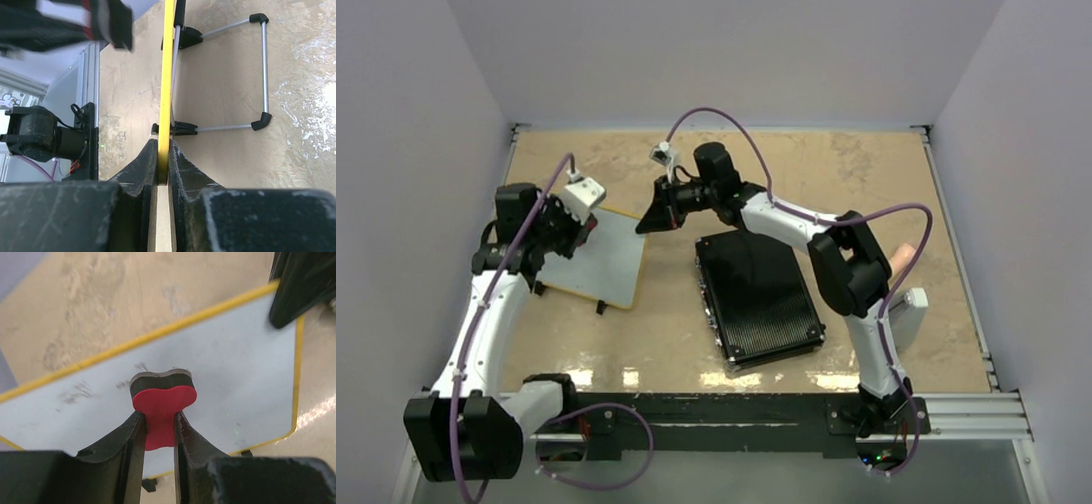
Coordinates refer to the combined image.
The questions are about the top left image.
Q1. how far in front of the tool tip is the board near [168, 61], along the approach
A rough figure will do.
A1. 3 centimeters ahead.

